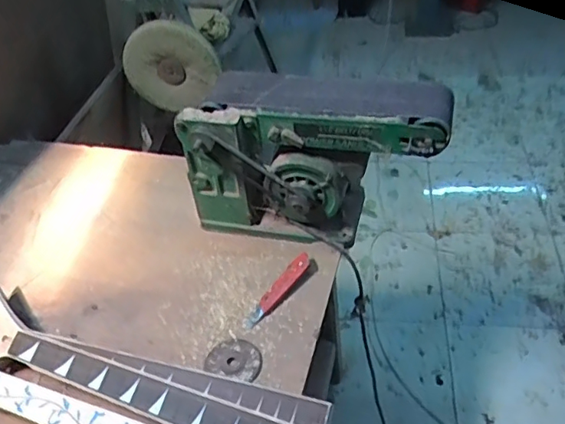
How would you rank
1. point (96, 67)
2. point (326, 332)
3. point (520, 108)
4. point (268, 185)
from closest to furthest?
point (268, 185) < point (326, 332) < point (96, 67) < point (520, 108)

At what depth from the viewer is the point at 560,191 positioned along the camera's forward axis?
6.171 feet

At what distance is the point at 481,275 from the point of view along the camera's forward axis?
5.799 feet

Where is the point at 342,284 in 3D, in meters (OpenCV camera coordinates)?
(0.180, 0.220, 1.643)

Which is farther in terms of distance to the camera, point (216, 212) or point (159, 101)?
point (159, 101)

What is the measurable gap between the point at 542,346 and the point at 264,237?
3.245 feet

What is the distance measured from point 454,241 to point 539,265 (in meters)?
0.272

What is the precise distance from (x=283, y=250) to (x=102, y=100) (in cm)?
101.2

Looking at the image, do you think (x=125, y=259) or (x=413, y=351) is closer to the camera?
(x=125, y=259)

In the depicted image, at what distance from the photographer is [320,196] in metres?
0.937

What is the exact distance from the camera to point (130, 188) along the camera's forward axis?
45.27 inches

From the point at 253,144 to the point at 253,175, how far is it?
0.054 m

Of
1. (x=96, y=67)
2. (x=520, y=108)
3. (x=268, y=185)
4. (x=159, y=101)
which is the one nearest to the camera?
(x=268, y=185)

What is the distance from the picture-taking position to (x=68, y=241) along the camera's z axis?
1.076 m

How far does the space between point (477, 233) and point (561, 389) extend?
1.918ft

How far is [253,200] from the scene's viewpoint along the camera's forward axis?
38.71 inches

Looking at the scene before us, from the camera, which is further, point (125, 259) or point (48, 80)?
point (48, 80)

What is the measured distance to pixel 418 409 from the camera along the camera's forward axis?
4.829ft

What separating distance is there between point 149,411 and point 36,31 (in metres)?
1.093

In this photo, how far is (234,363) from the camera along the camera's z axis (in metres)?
0.841

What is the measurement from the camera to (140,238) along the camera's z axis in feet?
3.499

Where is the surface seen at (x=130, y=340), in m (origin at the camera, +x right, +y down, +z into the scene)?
(-0.251, 0.212, 0.904)

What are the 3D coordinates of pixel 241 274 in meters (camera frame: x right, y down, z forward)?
(-0.073, 0.111, 0.979)
